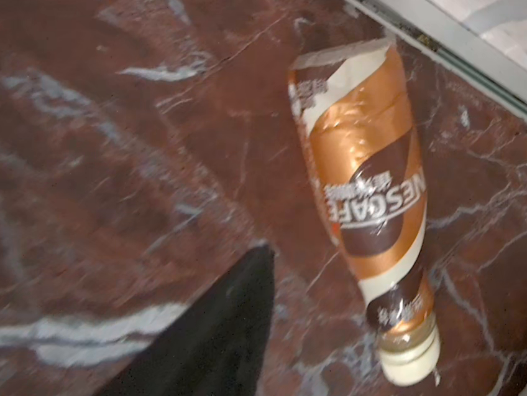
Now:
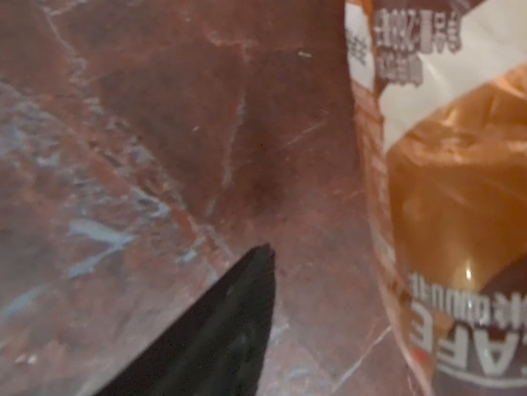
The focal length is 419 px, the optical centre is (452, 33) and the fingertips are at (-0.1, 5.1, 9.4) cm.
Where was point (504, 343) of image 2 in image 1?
[362, 203]
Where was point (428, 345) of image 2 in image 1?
[336, 217]
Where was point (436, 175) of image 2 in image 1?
[325, 139]
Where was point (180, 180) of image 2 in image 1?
[221, 181]
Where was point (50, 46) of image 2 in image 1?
[163, 126]
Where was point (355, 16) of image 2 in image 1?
[291, 88]
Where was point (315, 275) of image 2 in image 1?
[291, 225]
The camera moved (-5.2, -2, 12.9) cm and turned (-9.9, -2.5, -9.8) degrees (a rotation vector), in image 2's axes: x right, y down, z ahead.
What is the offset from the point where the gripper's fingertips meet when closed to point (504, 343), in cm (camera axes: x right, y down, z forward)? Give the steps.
Same point in image 1: (362, 203)
Lens distortion: small
Without the rotation = (362, 203) rotated by (9.9, 2.5, 9.8) degrees = (365, 108)
Shift in y = 108 - 343 = -235 px
Pixels from centre = 108 - 33 = 75 px
Depth = (focal length * move down - pixels from centre * move ahead) / shift = (419 * (-2) - 75 * 12.9) / (-235) = (-838 - 967.5) / (-235) = -1805.5 / (-235) = 7.7 cm
Right of the camera ≈ 1.0 cm
Down from the camera ≈ 5.3 cm
From the fingertips = (right, down, depth) - fingertips = (1.0, 5.3, 7.7) - (-0.1, 5.1, 9.4) = (1.1, 0.2, -1.7) cm
Between the fingers? yes
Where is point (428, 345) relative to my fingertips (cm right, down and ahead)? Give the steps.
Same point in image 1: (336, 217)
Lens distortion: small
Without the rotation = (336, 217) rotated by (9.9, 2.5, 9.8) degrees = (339, 116)
Shift in y = 116 - 345 = -229 px
Pixels from centre = 116 - 33 = 83 px
Depth = (focal length * move down - pixels from centre * move ahead) / shift = (419 * (-2) - 83 * 12.9) / (-229) = (-838 - 1070.7) / (-229) = -1908.7 / (-229) = 8.3 cm
Right of the camera ≈ -0.5 cm
Down from the camera ≈ 5.8 cm
From the fingertips = (right, down, depth) - fingertips = (-0.5, 5.8, 8.3) - (-0.1, 5.1, 9.4) = (-0.4, 0.7, -1.1) cm
Between the fingers? yes
